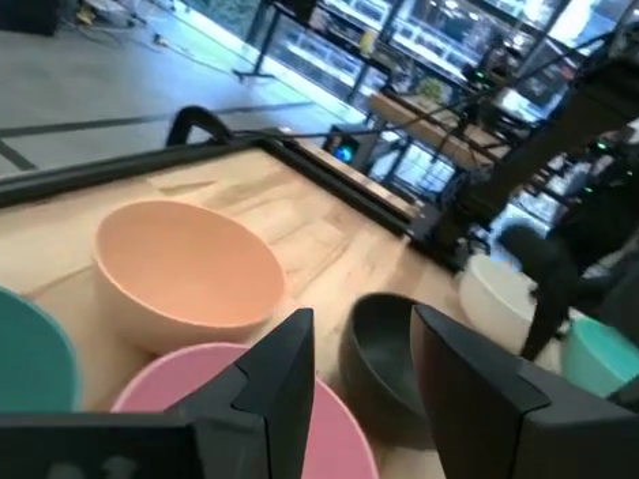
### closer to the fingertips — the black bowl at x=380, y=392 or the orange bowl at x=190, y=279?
the black bowl

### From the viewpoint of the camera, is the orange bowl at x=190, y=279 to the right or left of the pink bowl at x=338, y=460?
left

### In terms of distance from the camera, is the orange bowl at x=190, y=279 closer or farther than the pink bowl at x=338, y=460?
farther

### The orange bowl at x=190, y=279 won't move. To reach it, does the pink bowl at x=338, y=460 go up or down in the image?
up

